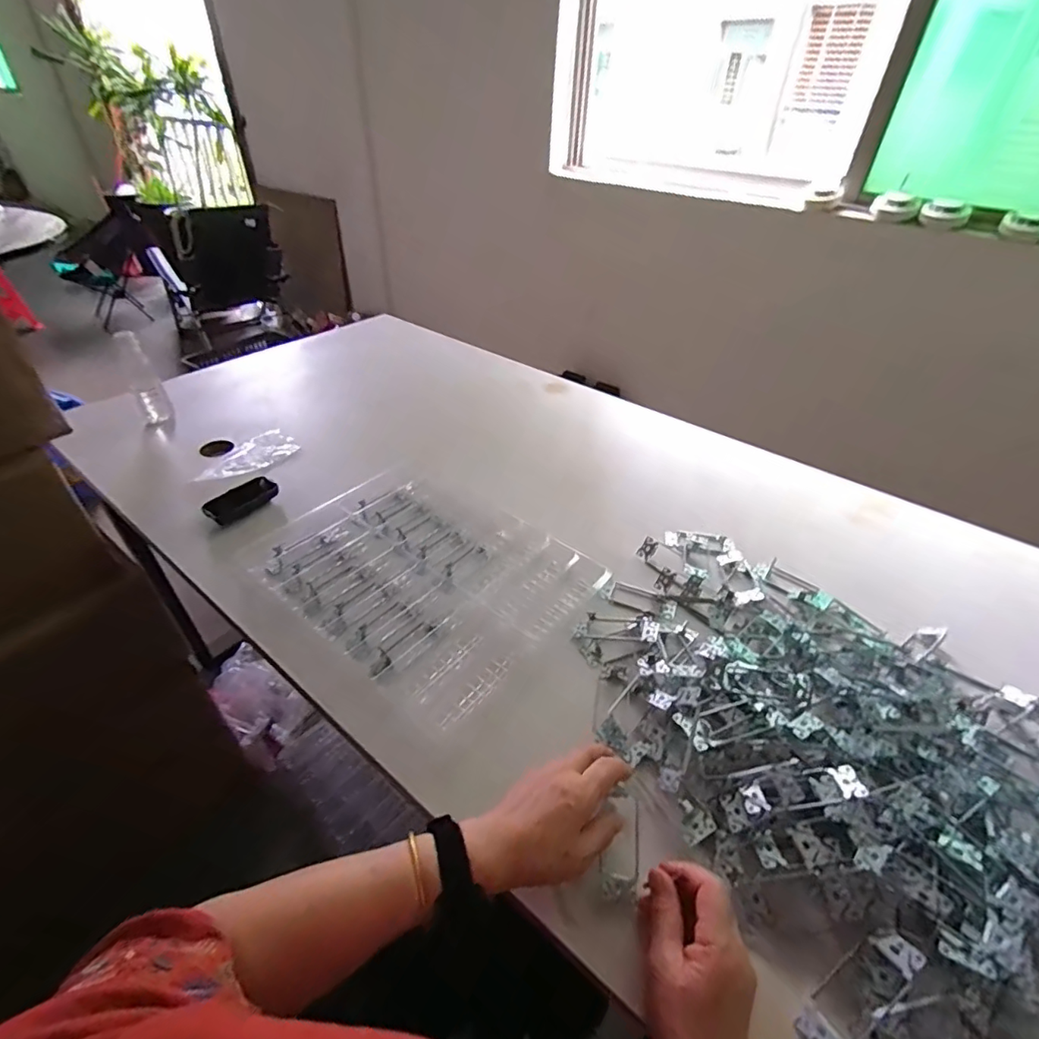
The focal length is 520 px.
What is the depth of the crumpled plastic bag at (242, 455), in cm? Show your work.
Endpoints: (197, 481), (288, 436)
True span ≈ 18.9 cm
Apparent span = √((288 - 197)² + (481 - 436)²) = 102 px
Distance = focal length · true span / apparent span = 520 · 18.9 / 102 = 96.4 cm
